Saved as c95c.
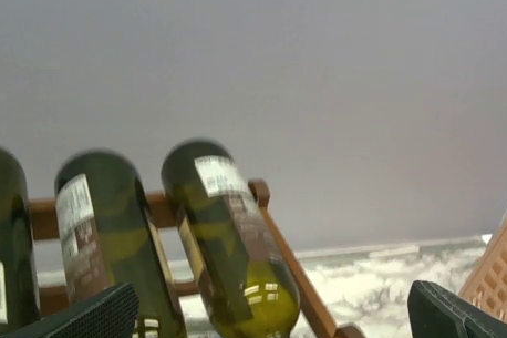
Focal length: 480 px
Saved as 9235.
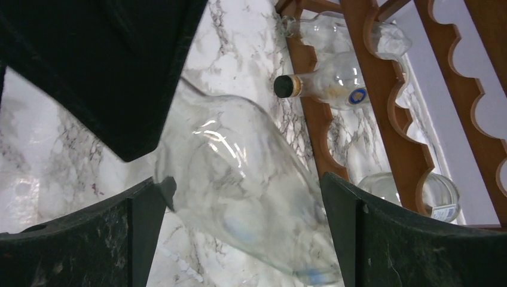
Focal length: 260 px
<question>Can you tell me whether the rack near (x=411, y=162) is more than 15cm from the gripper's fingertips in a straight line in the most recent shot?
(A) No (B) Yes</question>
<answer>B</answer>
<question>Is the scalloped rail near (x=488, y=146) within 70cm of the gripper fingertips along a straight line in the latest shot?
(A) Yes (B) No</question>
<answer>A</answer>
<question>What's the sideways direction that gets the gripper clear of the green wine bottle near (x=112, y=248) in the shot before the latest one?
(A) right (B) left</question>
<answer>A</answer>
